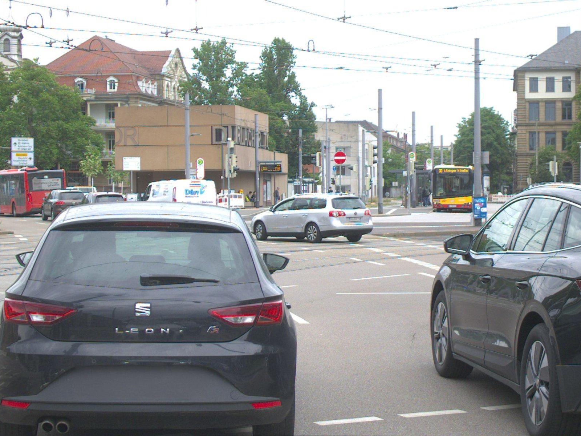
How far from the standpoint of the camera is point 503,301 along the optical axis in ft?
28.1

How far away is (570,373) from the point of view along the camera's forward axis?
719 centimetres

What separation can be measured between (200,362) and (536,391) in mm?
2581

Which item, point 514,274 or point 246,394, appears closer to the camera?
point 246,394

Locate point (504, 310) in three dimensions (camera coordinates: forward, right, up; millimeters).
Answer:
(8407, 1449, -619)

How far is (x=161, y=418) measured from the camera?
6.23 metres

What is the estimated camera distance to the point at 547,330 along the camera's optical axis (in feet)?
25.7

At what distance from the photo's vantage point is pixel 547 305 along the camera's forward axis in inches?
305

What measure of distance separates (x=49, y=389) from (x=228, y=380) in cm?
90

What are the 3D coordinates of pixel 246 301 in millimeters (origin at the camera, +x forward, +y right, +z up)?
(6402, -226, -426)

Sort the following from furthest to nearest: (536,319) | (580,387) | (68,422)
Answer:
(536,319) > (580,387) > (68,422)

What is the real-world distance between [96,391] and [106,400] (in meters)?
0.07

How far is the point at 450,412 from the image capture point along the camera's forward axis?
29.3 ft

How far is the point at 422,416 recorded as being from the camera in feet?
28.5

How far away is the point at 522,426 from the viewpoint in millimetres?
8344

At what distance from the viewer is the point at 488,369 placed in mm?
8898

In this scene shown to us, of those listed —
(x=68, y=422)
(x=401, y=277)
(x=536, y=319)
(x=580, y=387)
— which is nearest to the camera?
(x=68, y=422)

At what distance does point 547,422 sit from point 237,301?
91.6 inches

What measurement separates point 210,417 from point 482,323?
3329 mm

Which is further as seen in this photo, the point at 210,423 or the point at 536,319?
the point at 536,319

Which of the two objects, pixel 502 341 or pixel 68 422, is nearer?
pixel 68 422

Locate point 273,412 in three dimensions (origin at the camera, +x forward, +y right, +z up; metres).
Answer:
(6.40, -0.09, -0.99)

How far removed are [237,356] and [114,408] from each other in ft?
2.20
